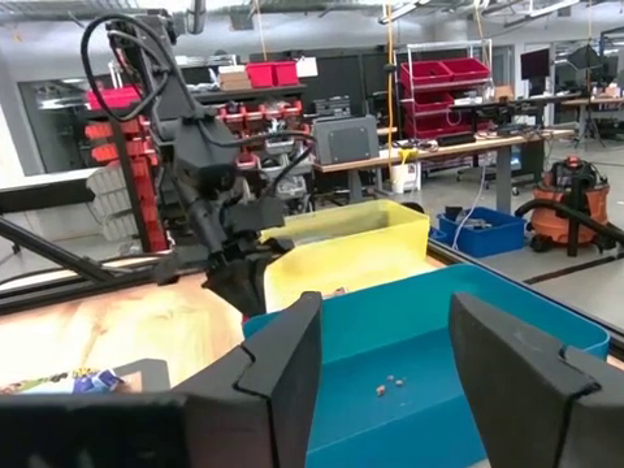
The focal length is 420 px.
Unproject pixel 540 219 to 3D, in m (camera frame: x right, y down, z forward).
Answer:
(1.542, -0.101, 2.723)

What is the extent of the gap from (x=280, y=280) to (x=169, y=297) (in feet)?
0.590

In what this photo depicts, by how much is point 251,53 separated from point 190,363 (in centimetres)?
449.8

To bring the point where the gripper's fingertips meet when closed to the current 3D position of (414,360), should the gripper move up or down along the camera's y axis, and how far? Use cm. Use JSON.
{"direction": "down", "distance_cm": 10.6}

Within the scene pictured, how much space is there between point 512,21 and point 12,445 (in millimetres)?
5501

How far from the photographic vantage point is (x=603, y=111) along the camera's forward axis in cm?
445.1

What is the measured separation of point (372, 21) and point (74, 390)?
4.872 metres

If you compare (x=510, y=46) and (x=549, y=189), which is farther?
(x=510, y=46)

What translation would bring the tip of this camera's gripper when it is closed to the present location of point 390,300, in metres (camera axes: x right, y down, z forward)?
(0.065, 0.052, 0.334)

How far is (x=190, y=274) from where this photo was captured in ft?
2.398

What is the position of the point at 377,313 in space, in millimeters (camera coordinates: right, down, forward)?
(70, 84, 440)

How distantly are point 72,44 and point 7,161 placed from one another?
137.9 centimetres

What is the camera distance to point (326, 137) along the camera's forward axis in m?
2.246

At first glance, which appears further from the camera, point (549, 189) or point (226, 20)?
point (226, 20)

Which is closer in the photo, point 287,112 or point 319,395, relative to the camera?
point 319,395

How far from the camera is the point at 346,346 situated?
433 mm

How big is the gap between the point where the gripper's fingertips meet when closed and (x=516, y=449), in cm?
4.5

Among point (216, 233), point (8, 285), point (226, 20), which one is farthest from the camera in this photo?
point (226, 20)

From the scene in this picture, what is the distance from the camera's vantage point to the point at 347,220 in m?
0.792

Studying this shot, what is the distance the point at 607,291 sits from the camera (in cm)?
210.9

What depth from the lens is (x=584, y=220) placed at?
2.491 m

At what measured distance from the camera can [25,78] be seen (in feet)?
14.838

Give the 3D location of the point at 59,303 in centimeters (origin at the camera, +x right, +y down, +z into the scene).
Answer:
(-39.4, 10.9, 68.9)

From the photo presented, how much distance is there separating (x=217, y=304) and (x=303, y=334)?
54.6 centimetres

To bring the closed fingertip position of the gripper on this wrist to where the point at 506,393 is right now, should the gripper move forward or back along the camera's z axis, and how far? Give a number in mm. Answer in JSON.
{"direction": "back", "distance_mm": 34}

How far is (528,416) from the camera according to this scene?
67 millimetres

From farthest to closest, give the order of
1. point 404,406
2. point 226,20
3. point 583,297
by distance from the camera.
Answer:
point 226,20, point 583,297, point 404,406
